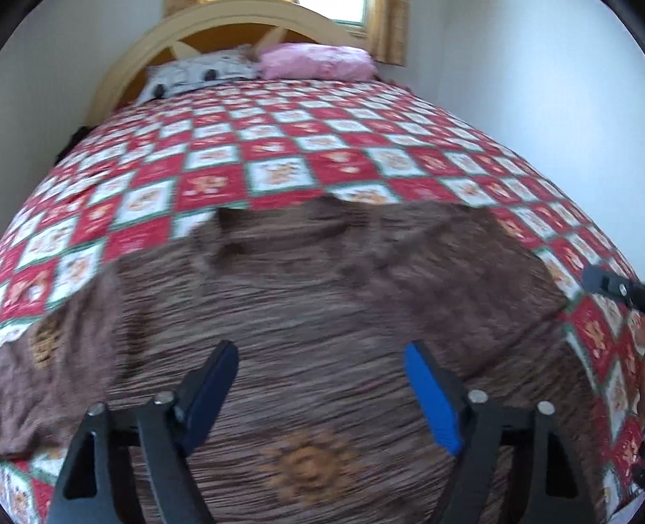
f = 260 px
the surface at (290, 462) depth (centimeters) = 10.9
the surface at (462, 92) depth value (centimeters) = 141.5
measured depth of the surface at (398, 201) (centimeters) = 29.5
measured depth of the surface at (208, 461) (centimeters) = 10.3
depth of the surface at (255, 281) (centimeters) = 19.6
the surface at (465, 90) observed depth (centimeters) = 138.0
the surface at (505, 134) depth (centimeters) = 131.8
the surface at (465, 90) to the surface at (255, 281) straight line (centimeters) = 204.2
